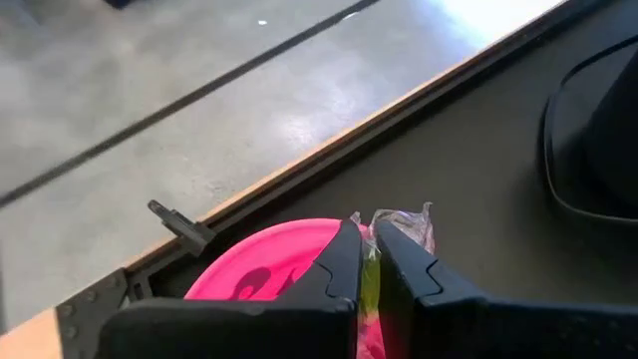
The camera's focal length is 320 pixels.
From the viewpoint of this photo, the pink bucket at [266, 261] is 19.3 cm away.
Going straight from pixel [488, 237] to the pink bucket at [266, 261] covers 19.8 cm.
The distance between the lens and pixel [80, 18] is 211.2 cm.
The image puts pixel [59, 112] at a depth of 169.5 cm.
Pixel [23, 256] has a depth from the camera of 129.5 cm.
